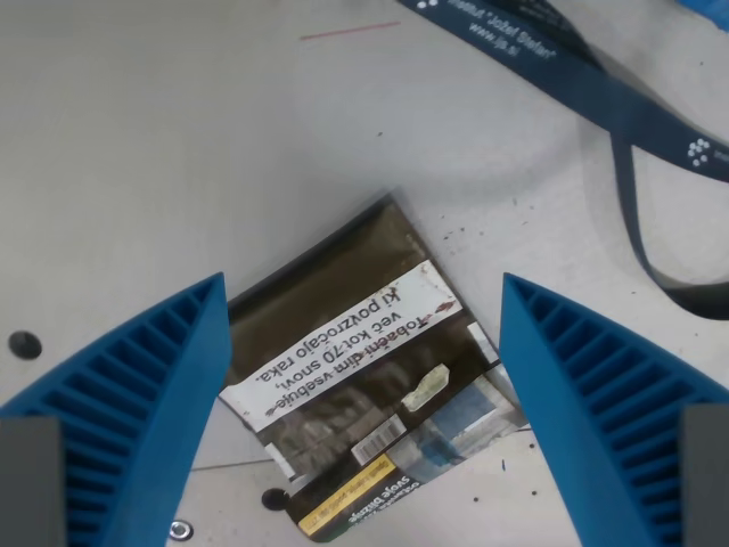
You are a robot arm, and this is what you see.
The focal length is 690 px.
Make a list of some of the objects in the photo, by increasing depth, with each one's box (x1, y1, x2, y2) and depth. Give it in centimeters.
dark blue lanyard: [400, 0, 729, 320], 30.9 cm
brown tobacco pouch: [221, 199, 518, 522], 37.8 cm

